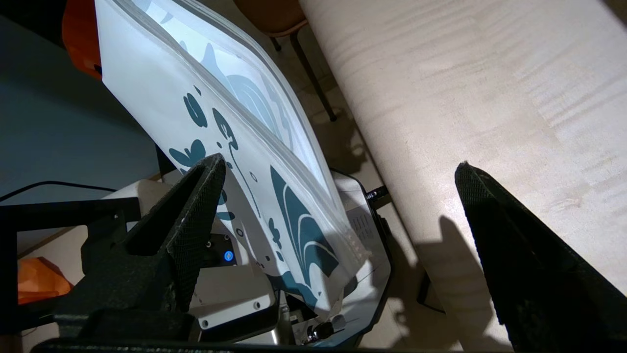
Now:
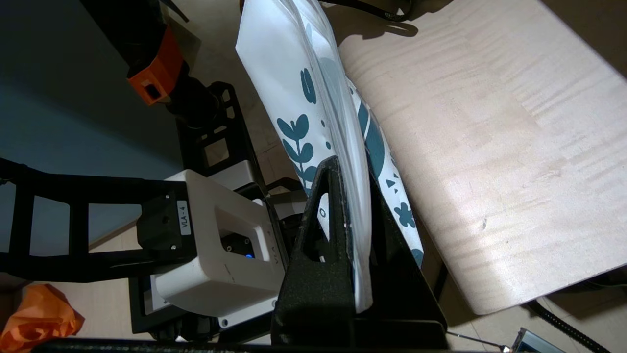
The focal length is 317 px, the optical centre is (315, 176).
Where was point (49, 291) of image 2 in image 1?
[42, 265]
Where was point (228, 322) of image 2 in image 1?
[209, 323]
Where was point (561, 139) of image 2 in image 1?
[584, 159]
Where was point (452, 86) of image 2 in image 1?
[454, 83]
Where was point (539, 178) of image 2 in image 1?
[554, 208]
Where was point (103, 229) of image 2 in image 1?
hidden
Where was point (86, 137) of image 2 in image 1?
[55, 114]
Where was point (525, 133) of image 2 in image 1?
[541, 149]
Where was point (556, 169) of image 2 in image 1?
[575, 197]
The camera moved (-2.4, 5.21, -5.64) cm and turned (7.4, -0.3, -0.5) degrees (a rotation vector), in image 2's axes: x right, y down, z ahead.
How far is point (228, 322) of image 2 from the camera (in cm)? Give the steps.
In image 1: (209, 323)
Lens distortion: small
Without the rotation = (209, 323) rotated by (-7.4, 0.3, 0.5) degrees = (202, 375)
Disparity in y = 375 - 322 = 53 px
Pixels from centre = 375 - 176 = 199 px
Depth = (focal length · move down - pixels from centre · move ahead) / disparity = (317 · 5.21 - 199 · (-5.64)) / 53 = (1651.57 - (-1122.36)) / 53 = 2773.93 / 53 = 52.3 cm
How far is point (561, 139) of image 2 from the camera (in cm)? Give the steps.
In image 1: (584, 159)
Lens distortion: small
Without the rotation = (584, 159) rotated by (-7.4, 0.3, 0.5) degrees = (587, 202)
Disparity in y = 202 - 139 = 63 px
Pixels from centre = 202 - 176 = 26 px
Depth = (focal length · move down - pixels from centre · move ahead) / disparity = (317 · 5.21 - 26 · (-5.64)) / 63 = (1651.57 - (-146.64)) / 63 = 1798.21 / 63 = 28.5 cm
